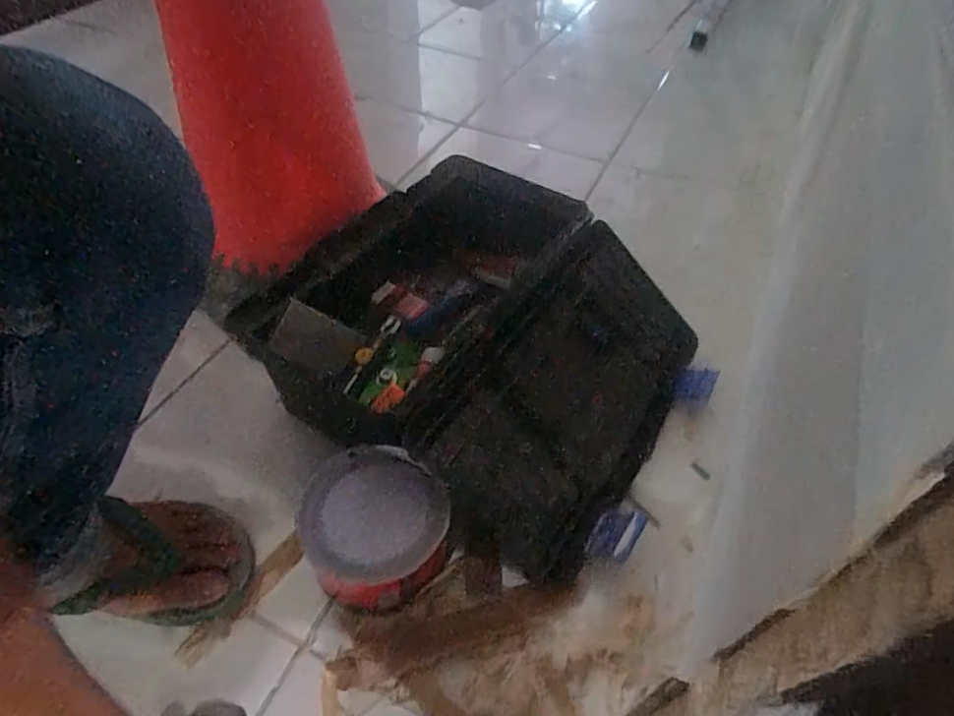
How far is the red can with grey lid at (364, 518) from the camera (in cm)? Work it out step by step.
Opposite edges: (373, 445), (373, 611)
Physical size: about 15.3 cm
Apparent size = 611 - 445 = 166 px
Focal length: about 580 px
Depth = focal length * physical size / apparent size = 580 * 15.3 / 166 = 53.5 cm
